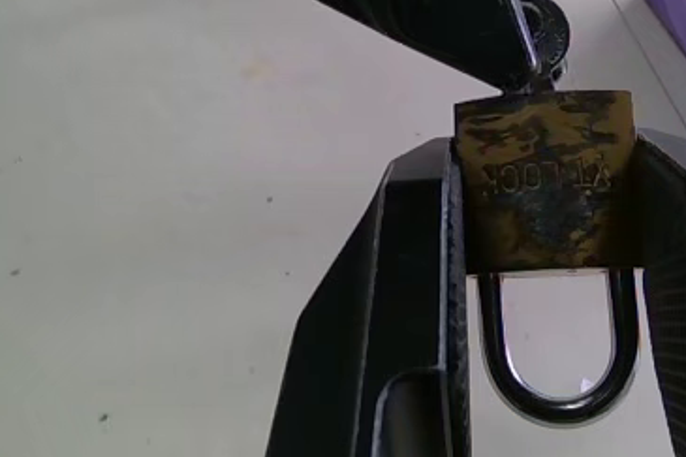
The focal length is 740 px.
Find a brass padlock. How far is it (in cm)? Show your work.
Pixel: (544, 157)
Edge pixels: (543, 92), (549, 267)
Size in the image = sqrt((549 - 543)**2 + (267 - 92)**2) = 175 px
Physical size ~ 2.2 cm
Depth = focal length * physical size / size in the image = 740 * 2.2 / 175 = 9.3 cm
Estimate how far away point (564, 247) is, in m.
0.093
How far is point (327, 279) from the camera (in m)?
0.070
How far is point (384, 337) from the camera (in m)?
0.063
